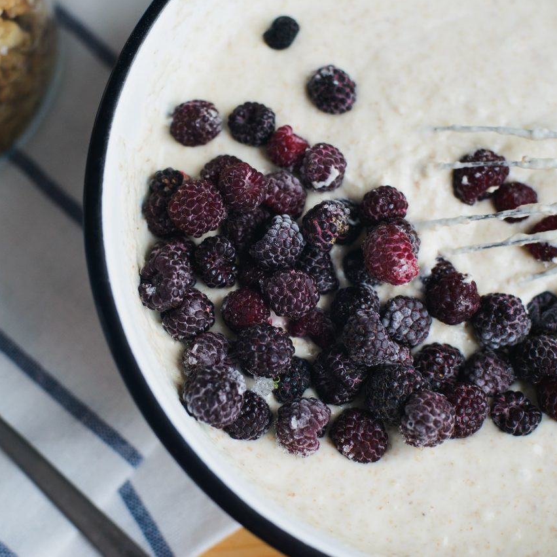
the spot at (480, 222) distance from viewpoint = 30.2 cm
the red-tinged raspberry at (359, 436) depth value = 28.5 cm
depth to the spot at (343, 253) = 30.0 cm
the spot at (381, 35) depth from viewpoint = 31.2 cm
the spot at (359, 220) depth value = 29.8 cm
